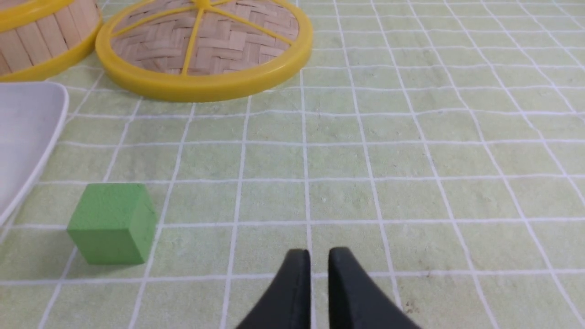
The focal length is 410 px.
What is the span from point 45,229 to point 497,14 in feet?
1.707

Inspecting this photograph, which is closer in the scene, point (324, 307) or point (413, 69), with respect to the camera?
point (324, 307)

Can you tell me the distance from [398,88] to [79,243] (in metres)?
0.290

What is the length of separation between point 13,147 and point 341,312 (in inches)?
12.68

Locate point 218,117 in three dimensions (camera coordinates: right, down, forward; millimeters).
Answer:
(-71, -47, 356)

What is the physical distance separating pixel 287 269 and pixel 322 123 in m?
0.258

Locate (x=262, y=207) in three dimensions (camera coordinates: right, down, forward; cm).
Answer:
(-2.7, 2.4, 28.2)

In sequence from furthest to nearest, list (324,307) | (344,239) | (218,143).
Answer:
(218,143) > (344,239) > (324,307)

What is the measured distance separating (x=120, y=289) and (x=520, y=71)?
15.71 inches

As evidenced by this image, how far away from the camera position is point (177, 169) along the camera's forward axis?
308 millimetres

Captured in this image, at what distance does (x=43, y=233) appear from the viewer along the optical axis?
0.869ft

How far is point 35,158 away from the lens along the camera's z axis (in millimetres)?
300

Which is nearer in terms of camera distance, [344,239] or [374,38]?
[344,239]

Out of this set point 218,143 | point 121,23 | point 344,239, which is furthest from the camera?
point 121,23

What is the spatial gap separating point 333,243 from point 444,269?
0.221 feet

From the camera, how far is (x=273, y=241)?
262 millimetres

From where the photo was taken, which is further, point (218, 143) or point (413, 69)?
point (413, 69)

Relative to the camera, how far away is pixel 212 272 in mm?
246

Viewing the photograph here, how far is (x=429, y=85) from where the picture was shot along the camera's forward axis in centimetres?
39.2

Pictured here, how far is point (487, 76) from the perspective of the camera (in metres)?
0.403

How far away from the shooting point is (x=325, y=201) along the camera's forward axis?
286 millimetres

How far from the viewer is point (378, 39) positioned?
459 mm

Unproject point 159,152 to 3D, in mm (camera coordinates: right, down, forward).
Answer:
(-110, -15, 322)
